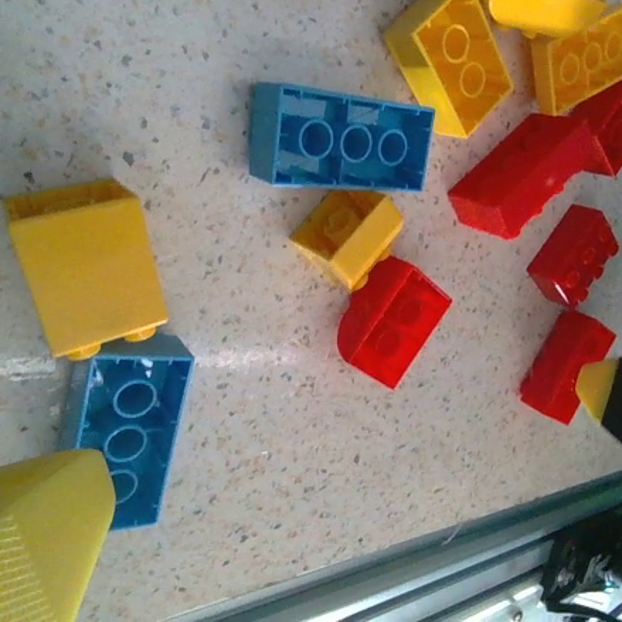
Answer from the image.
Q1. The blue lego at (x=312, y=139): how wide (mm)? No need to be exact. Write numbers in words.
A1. Thirty-one millimetres

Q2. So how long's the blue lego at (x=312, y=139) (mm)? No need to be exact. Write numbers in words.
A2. Sixty-six millimetres

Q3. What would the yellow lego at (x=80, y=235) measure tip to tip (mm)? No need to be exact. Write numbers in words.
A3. Forty-six millimetres

